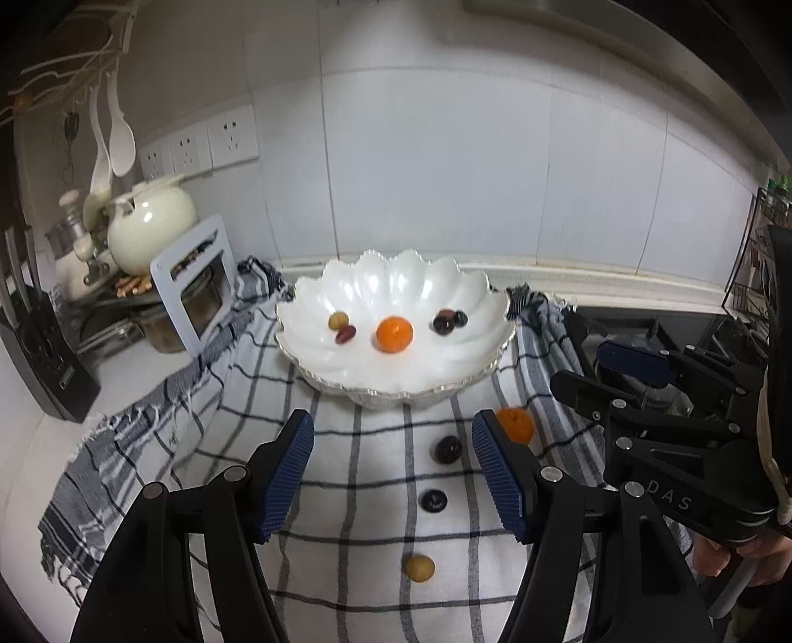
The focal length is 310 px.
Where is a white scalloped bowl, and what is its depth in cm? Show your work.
Pixel: (317, 346)
Edges: (279, 322), (514, 326)
Size in the image = √((514 - 279)² + (326 - 322)²) = 235 px
Real size ≈ 27.1 cm
Depth = focal length × real size / size in the image = 310 × 27.1 / 235 = 35.7 cm
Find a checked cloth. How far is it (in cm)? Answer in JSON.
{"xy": [357, 495], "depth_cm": 24.4}
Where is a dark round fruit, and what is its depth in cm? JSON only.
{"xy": [448, 450], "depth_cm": 25.7}
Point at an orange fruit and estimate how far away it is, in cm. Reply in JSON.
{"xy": [395, 334], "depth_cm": 35.3}
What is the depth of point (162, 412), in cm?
30.0
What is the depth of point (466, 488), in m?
0.245
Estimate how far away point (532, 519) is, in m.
0.062
